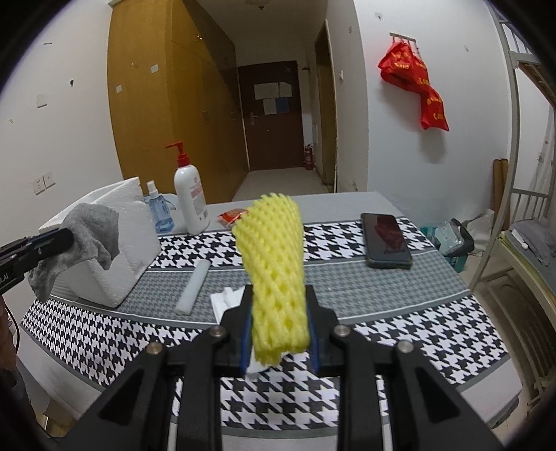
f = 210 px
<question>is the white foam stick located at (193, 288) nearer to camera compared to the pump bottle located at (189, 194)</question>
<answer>yes</answer>
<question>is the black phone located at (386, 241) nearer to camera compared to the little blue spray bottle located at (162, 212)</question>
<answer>yes</answer>
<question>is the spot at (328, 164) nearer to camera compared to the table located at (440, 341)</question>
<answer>no</answer>
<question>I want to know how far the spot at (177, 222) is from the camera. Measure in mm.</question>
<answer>about 510 mm</answer>
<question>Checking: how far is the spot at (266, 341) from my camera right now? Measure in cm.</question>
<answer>about 8.1 cm</answer>
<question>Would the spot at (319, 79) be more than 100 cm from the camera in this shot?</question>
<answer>yes</answer>
